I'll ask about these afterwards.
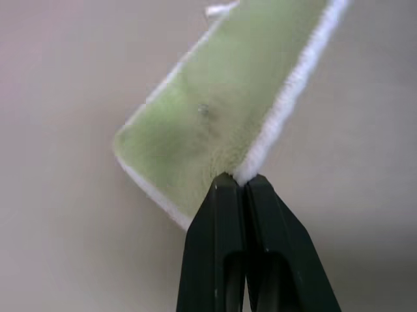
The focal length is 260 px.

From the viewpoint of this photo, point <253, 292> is 6.9 cm away.
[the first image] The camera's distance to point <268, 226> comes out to 6.5 cm.
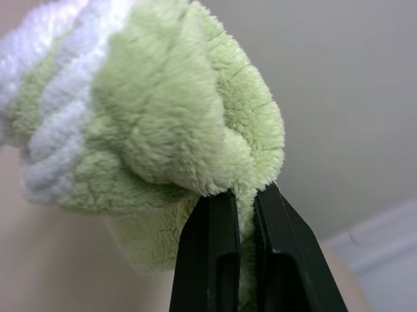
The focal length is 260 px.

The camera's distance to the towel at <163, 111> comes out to 5.9 cm.
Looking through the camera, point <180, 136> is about 6.0 cm away.
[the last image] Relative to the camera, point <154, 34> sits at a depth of 6.1 cm.
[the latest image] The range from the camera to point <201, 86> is 6.1 cm.
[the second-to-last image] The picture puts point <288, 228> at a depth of 6.6 cm.
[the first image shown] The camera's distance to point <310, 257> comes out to 6.1 cm.
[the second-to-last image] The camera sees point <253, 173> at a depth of 8.8 cm.
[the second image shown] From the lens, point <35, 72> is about 6.2 cm away.
